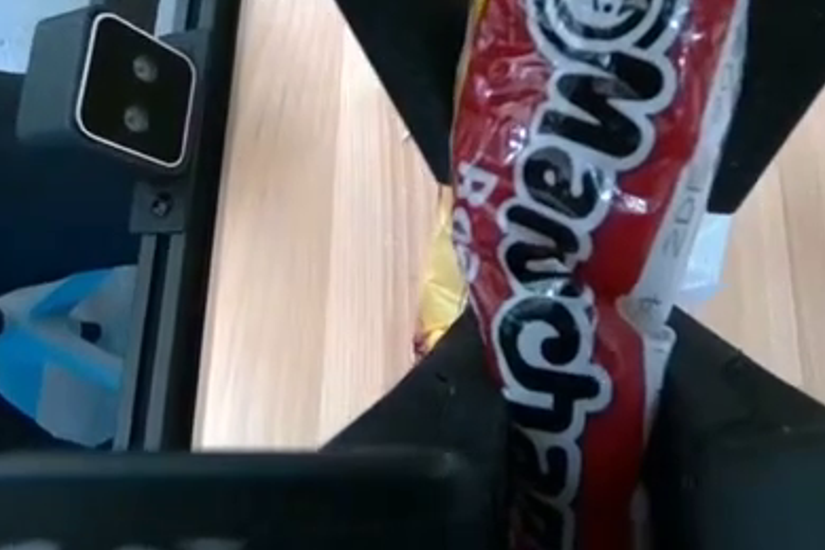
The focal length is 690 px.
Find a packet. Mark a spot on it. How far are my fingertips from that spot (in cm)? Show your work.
Where the fingertips would meet: pixel (552, 306), depth ≈ 10.9 cm
Packet: pixel (606, 32), depth ≈ 6.6 cm
Ahead = object depth - fingertip depth = 6.6 - 10.9 = -4.3 cm
Right of the fingertips ≈ 0.1 cm
Down from the fingertips ≈ -3.4 cm
Distance = sqrt(ahead^2 + right^2 + down^2) = sqrt((-4.3)^2 + 0.1^2 + (-3.4)^2) = 5.5 cm
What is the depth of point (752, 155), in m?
0.09
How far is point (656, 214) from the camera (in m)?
0.07
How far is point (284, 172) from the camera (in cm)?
24.3
